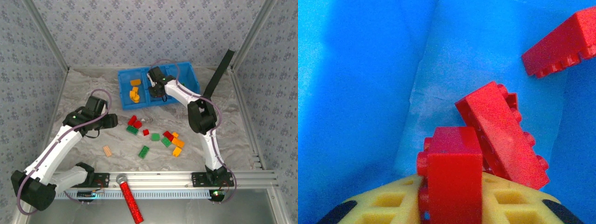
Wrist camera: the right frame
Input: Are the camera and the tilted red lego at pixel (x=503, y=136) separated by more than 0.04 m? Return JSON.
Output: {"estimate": true}
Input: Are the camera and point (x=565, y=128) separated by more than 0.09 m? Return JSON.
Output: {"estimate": true}
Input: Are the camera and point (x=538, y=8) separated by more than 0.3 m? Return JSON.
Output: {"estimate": false}
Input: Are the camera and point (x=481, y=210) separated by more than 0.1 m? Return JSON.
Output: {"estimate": false}
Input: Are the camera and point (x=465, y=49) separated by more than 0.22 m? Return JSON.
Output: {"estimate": false}
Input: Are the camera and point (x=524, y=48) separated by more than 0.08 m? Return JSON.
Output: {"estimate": true}
